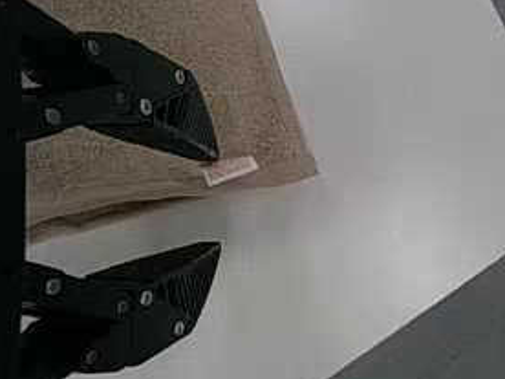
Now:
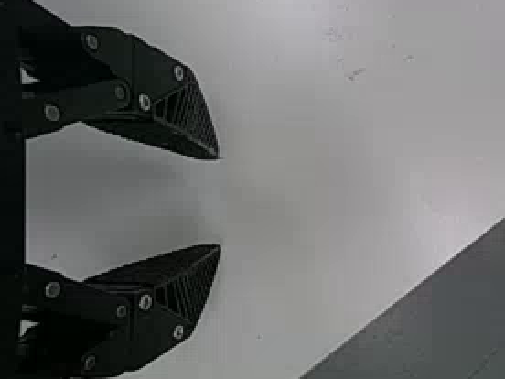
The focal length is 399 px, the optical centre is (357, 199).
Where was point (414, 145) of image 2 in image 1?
[277, 262]
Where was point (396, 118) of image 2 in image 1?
[262, 228]
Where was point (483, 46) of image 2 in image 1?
[396, 137]
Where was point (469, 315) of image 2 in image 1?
[406, 341]
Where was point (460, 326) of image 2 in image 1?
[395, 351]
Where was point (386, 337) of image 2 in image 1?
hidden
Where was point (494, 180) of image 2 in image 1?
[370, 303]
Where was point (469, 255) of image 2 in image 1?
hidden
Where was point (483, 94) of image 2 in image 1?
[382, 196]
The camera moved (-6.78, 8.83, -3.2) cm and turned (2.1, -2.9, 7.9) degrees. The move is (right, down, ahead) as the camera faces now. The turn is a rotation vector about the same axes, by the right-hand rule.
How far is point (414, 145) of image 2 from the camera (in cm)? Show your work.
Same point in image 1: (277, 262)
Lens distortion: small
With the camera's turn undone = (277, 262) rotated by (-2.1, 2.9, -7.9) degrees = (308, 285)
Parallax in y = 285 - 145 = 140 px
Pixels from centre = 285 - 199 = 86 px
Depth = (focal length * move down - pixels from centre * move ahead) / parallax = (399 * 8.83 - 86 * (-3.2)) / 140 = (3523.17 - (-275.2)) / 140 = 3798.37 / 140 = 27.1 cm
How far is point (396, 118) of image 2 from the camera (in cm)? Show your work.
Same point in image 1: (262, 228)
Lens distortion: small
With the camera's turn undone = (262, 228) rotated by (-2.1, 2.9, -7.9) degrees = (289, 254)
Parallax in y = 254 - 118 = 136 px
Pixels from centre = 254 - 199 = 55 px
Depth = (focal length * move down - pixels from centre * move ahead) / parallax = (399 * 8.83 - 55 * (-3.2)) / 136 = (3523.17 - (-176)) / 136 = 3699.17 / 136 = 27.2 cm
